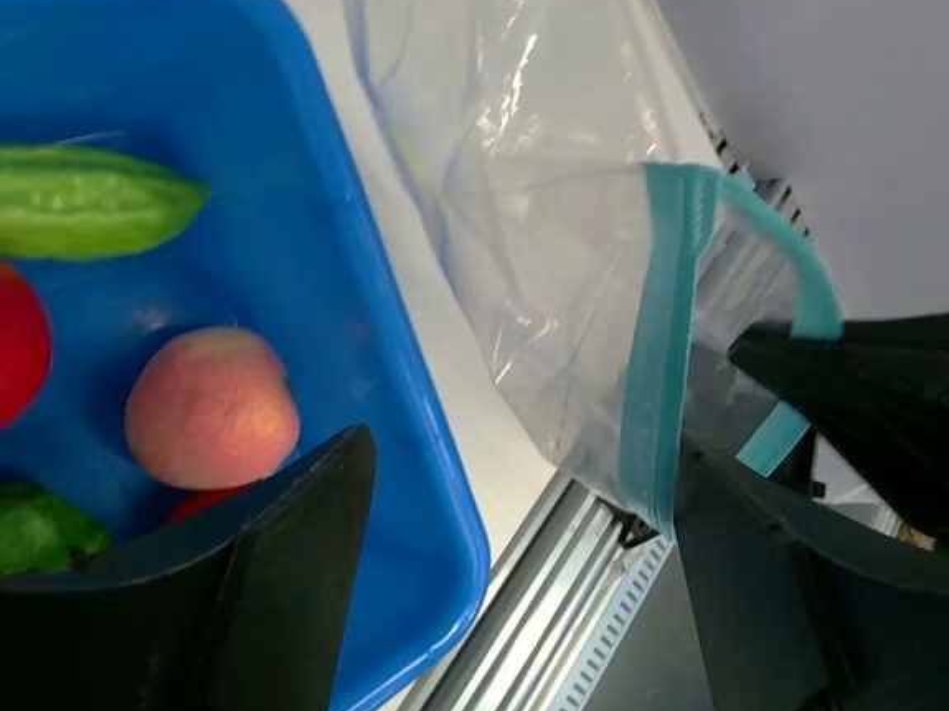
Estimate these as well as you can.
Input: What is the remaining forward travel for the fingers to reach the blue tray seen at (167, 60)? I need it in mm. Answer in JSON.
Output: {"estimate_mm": 178}
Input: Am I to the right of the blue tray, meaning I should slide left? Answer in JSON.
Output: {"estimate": true}
